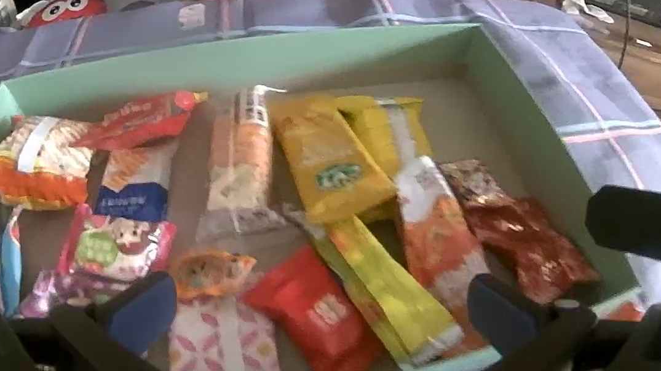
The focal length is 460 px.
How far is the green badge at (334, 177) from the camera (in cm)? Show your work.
True size ~ 2.7 cm
Edge pixels: (316, 184), (361, 169)
Apparent size = sqrt((361 - 316)**2 + (184 - 169)**2) = 47 px
Distance from the camera = focal length * true size / apparent size = 460 * 2.7 / 47 = 26.4 cm
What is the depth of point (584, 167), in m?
0.319
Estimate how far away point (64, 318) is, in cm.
8.1
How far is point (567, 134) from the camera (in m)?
0.340
